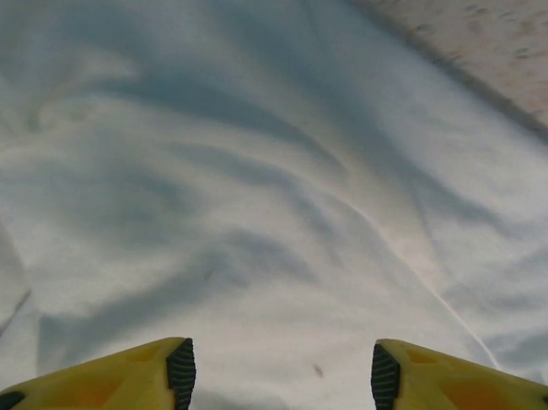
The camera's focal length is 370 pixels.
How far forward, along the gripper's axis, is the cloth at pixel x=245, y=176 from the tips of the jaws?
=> 0.044 metres
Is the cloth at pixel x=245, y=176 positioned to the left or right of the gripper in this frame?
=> left
